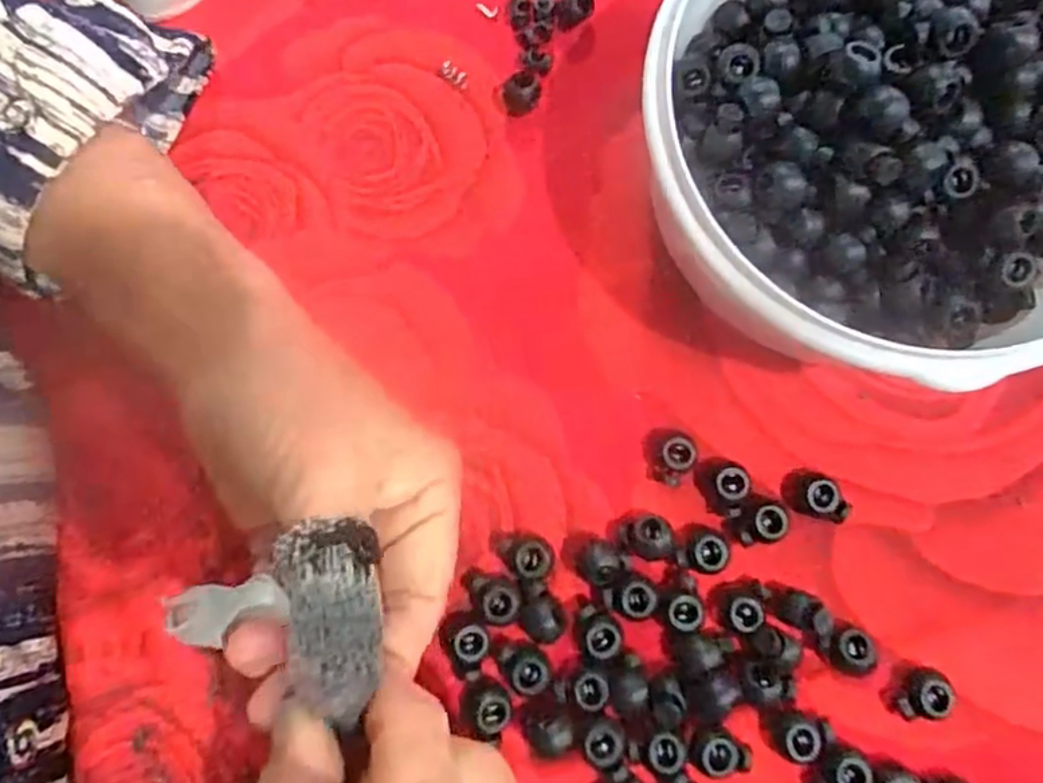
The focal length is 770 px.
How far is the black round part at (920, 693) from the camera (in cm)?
25.6
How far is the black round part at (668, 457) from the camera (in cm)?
27.6
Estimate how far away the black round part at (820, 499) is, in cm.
27.4
